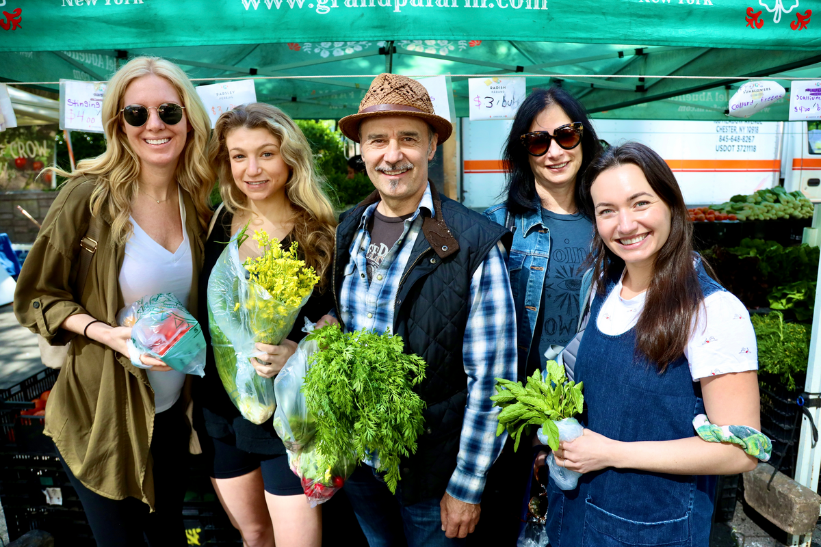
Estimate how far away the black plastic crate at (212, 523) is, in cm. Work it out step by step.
Opposite edges: (186, 531), (238, 531)
True size ≈ 29.6 cm
Apparent size = 238 - 186 = 52 px
Focal length ≈ 510 px
Depth = focal length * true size / apparent size = 510 * 29.6 / 52 = 290.3 cm
